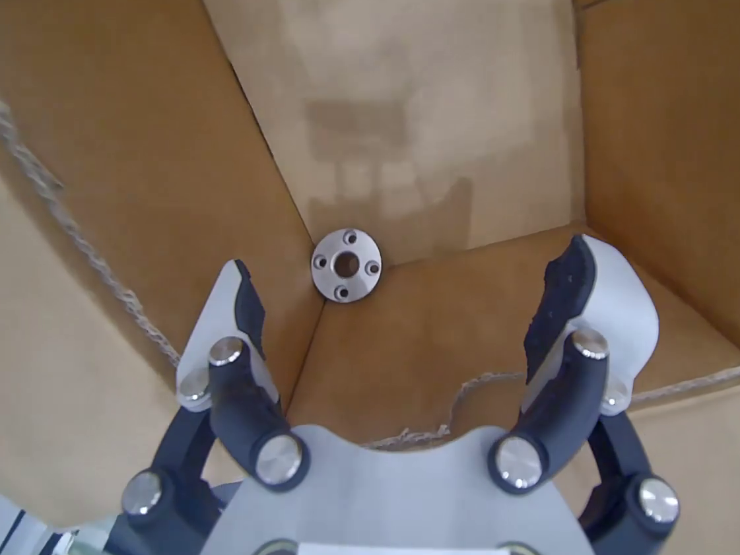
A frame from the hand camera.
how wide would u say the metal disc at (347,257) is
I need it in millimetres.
approximately 55 millimetres
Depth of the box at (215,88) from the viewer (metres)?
approximately 0.178 metres
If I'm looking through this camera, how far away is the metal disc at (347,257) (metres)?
approximately 0.250 metres
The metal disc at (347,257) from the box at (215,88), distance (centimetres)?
approximately 13.8 centimetres
